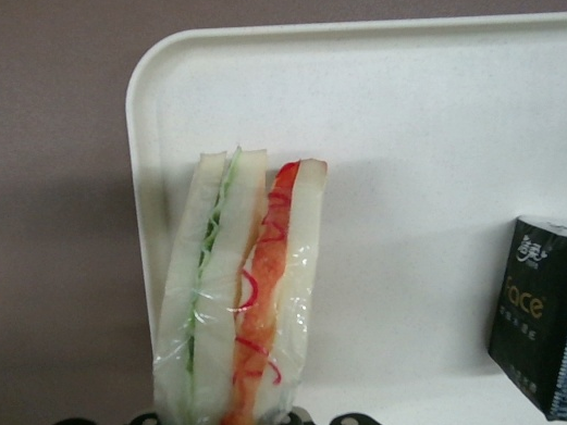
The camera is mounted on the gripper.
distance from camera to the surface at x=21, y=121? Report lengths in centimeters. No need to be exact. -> 21 centimeters, roughly.
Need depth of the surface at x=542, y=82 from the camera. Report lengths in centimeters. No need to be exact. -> 20 centimeters, roughly.
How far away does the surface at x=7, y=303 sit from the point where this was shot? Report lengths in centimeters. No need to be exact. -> The camera is 22 centimeters from the surface at x=7, y=303.
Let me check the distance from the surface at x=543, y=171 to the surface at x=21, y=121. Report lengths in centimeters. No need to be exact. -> Estimated: 26 centimeters.
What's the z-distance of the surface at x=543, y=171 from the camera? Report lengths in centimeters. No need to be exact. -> It's about 21 centimeters away.
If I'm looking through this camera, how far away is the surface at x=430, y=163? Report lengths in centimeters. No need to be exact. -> Close to 21 centimeters.
